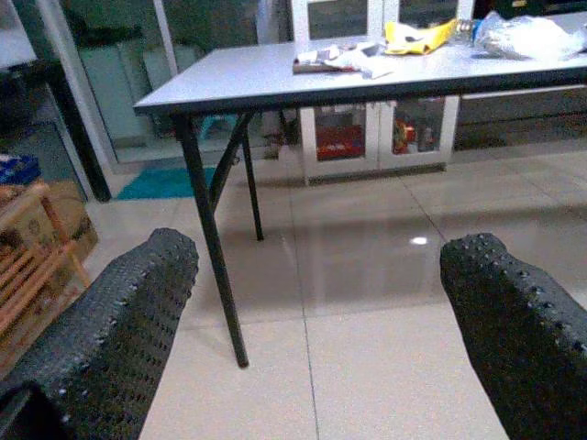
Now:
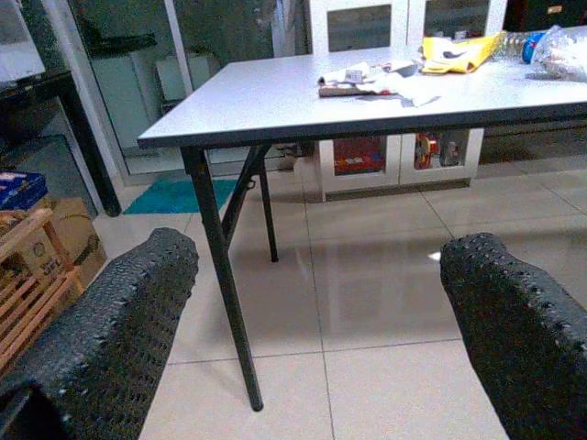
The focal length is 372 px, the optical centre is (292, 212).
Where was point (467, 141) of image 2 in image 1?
[441, 128]
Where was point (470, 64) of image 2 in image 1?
[426, 47]
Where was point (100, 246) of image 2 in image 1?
[92, 228]
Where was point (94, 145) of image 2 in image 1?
[83, 132]
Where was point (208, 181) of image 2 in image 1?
[196, 148]
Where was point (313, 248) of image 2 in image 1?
[296, 229]
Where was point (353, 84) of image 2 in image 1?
[322, 62]
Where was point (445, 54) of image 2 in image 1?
[407, 39]
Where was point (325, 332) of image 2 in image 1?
[307, 303]
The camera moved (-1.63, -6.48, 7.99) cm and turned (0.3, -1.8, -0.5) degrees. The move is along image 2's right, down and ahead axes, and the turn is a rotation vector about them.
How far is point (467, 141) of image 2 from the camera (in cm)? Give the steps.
Same point in image 1: (441, 128)
Lens distortion: small
Corrected for the turn = (441, 128) rotated by (-0.3, 1.8, 0.5) degrees = (455, 130)
Disparity in x = 455 - 467 = -12 px
Pixels from centre = 455 - 292 = 163 px
Depth = (focal length × move right - pixels from centre × move ahead) / disparity = (372 × (-1.63) - 163 × 7.99) / (-12) = (-606.36 - 1302.37) / (-12) = -1908.73 / (-12) = 159.1 cm
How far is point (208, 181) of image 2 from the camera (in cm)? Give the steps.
Same point in image 1: (196, 148)
Lens distortion: small
Corrected for the turn = (196, 148) rotated by (-0.3, 1.8, 0.5) degrees = (209, 150)
Disparity in y = 150 - 181 = -31 px
Pixels from centre = 150 - 212 = -62 px
Depth = (focal length × move down - pixels from centre × move ahead) / disparity = (372 × (-6.48) - (-62) × 7.99) / (-31) = (-2410.56 - (-495.38)) / (-31) = -1915.18 / (-31) = 61.8 cm
